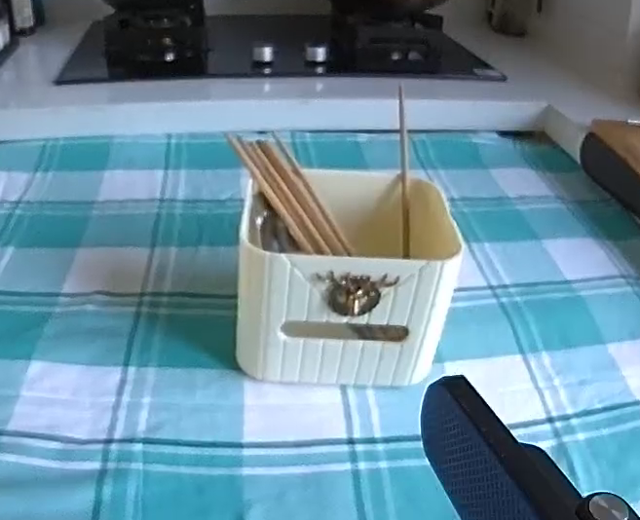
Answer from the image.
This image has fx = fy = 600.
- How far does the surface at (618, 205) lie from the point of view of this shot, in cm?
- 77.7 cm.
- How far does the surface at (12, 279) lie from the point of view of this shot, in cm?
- 54.6 cm.
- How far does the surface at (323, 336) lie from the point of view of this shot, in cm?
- 45.6 cm.
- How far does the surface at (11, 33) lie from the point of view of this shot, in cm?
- 104.2 cm.
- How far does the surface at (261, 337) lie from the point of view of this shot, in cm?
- 45.4 cm.
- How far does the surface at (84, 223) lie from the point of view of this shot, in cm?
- 63.9 cm.
